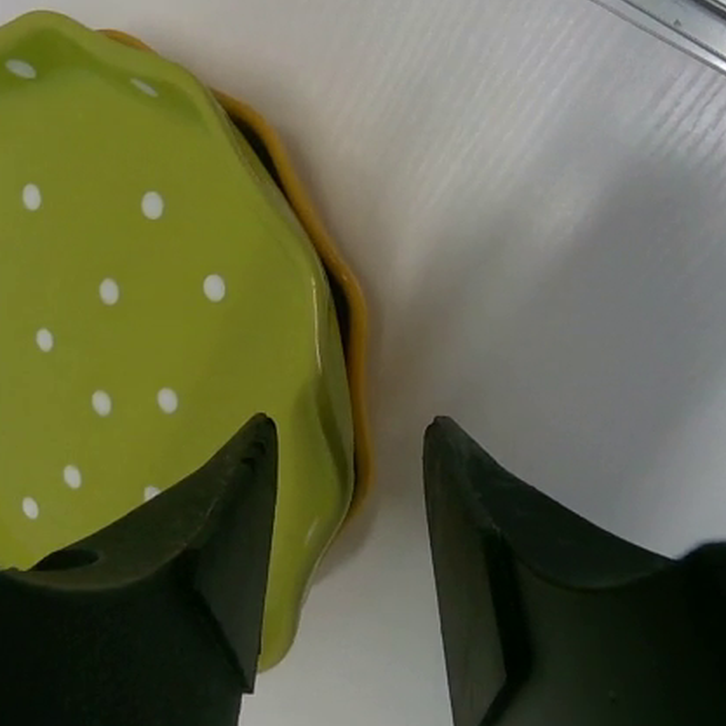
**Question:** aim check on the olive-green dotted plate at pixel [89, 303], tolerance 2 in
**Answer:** No.

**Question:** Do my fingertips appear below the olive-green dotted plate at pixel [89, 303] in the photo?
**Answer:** Yes.

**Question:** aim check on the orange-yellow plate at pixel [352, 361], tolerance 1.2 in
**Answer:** Yes.

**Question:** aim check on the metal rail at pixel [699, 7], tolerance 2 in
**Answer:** No.

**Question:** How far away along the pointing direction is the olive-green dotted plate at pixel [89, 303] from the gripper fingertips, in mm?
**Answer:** 51 mm.

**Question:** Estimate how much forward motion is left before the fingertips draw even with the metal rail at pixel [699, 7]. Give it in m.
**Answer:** 0.075 m.

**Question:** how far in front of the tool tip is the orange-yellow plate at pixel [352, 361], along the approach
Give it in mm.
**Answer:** 30 mm.

